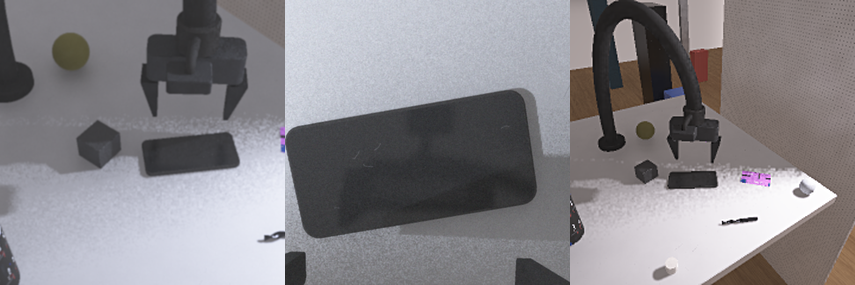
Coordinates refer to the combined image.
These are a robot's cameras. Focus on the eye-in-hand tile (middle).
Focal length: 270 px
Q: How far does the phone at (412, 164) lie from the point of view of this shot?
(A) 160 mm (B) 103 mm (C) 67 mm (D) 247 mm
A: (A) 160 mm
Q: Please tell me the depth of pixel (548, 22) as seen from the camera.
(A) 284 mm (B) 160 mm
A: (B) 160 mm
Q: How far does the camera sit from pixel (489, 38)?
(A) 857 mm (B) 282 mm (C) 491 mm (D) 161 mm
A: (D) 161 mm
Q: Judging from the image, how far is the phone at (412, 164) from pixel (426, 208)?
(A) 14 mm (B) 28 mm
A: (B) 28 mm
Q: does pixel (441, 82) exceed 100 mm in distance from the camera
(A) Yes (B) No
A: (A) Yes
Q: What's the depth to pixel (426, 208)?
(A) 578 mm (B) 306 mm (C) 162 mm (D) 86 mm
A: (C) 162 mm
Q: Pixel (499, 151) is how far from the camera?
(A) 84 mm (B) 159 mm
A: (B) 159 mm
